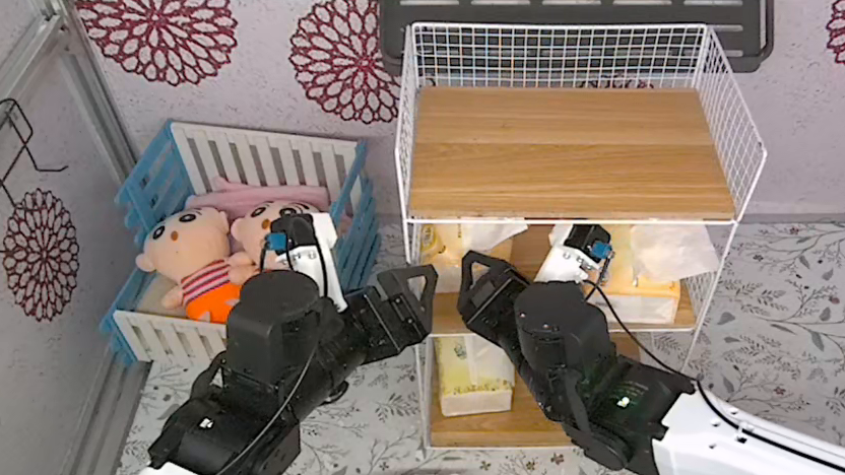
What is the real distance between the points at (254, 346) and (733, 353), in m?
0.763
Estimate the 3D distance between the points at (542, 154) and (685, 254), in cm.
18.0
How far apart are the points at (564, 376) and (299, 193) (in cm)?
64.1
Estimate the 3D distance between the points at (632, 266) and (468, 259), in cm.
16.6
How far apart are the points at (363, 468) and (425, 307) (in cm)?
37.2
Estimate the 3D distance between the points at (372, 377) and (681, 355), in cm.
44.1
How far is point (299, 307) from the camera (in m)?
0.538
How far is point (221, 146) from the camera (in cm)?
108.2
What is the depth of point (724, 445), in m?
0.539
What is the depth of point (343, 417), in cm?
101.3
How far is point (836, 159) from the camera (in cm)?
120.2
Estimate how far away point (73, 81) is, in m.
1.038
